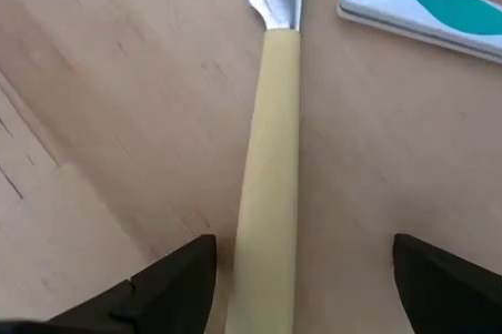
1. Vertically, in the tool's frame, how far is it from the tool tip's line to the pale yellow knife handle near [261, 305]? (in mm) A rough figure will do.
To bring the jaws onto the pale yellow knife handle near [261, 305] vertically in the wrist view, the gripper should travel 9 mm down.
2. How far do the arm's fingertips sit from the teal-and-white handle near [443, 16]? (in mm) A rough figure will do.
The teal-and-white handle near [443, 16] sits 75 mm from the gripper's fingertips.
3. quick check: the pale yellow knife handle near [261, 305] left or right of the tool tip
The lateral correction needed for the pale yellow knife handle near [261, 305] is to the left.
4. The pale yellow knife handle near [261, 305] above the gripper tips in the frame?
No.
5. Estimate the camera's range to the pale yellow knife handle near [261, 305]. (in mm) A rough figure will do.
Measured from the camera, the pale yellow knife handle near [261, 305] is 100 mm away.
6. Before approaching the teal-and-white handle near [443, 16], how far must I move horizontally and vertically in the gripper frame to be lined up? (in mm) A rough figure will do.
In the end effector's frame, pointing the fingers straight at the teal-and-white handle near [443, 16] calls for a shift of 34 mm right and 67 mm up.
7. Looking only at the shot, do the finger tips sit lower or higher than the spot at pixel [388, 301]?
In the shot, the finger tips appear higher than the spot at pixel [388, 301].
